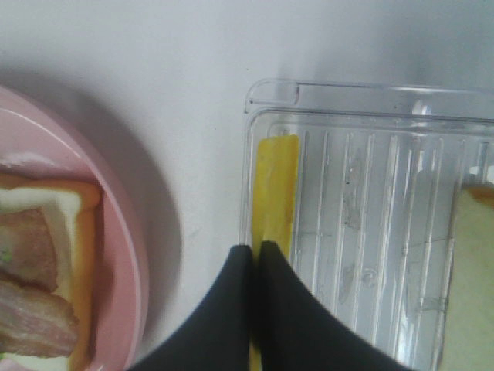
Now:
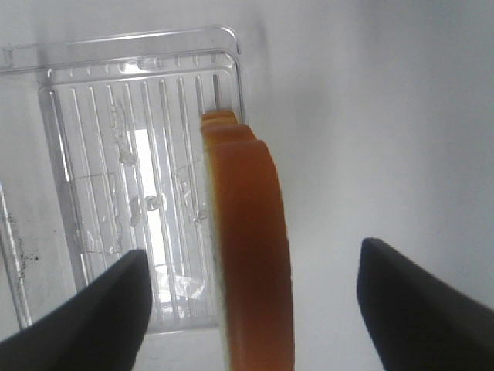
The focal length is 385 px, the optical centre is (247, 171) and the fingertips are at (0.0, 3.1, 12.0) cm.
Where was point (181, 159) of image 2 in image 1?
[417, 235]
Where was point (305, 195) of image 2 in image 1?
out of view
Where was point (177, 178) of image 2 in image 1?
[405, 256]
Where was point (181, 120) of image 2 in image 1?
[430, 190]
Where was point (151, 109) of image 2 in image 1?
[395, 170]
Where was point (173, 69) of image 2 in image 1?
[434, 129]
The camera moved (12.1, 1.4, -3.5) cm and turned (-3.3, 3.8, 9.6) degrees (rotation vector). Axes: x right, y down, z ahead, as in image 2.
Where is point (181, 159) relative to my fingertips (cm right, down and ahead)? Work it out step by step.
Match in image 1: (417, 235)
Lens distortion: small
Corrected for the turn = (417, 235) rotated by (3.3, -3.8, -9.6) degrees = (393, 185)
Parallax in x = 393 - 181 = 212 px
Pixels from centre = 393 - 247 = 146 px
Depth = (focal length · move right - pixels from centre · move ahead) / parallax = (385 · 12.1 - 146 · (-3.5)) / 212 = (4658.5 - (-511)) / 212 = 5169.5 / 212 = 24.4 cm
Right of the camera = (x - centre x) · depth / focal length = (181 - 247) · 24.4 / 385 = -4.2 cm
Down from the camera = (y - centre y) · depth / focal length = (159 - 171) · 24.4 / 385 = -0.8 cm
Offset = (right, down, depth) - fingertips = (-4.2, -0.8, 24.4) - (0.0, 3.1, 12.0) = (-4.2, -3.9, 12.4) cm
Between the fingers? no
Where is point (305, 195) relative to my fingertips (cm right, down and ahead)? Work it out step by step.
Match in image 1: out of view, so can't triangulate
Depth by eye ≈ 25.1 cm
Right of the camera = (x - centre x) · depth / focal length = (305 - 247) · 25.1 / 385 = 3.8 cm
Down from the camera = (y - centre y) · depth / focal length = (195 - 171) · 25.1 / 385 = 1.6 cm
Offset = (right, down, depth) - fingertips = (3.8, 1.6, 25.1) - (0.0, 3.1, 12.0) = (3.8, -1.5, 13.1) cm
Between the fingers? no
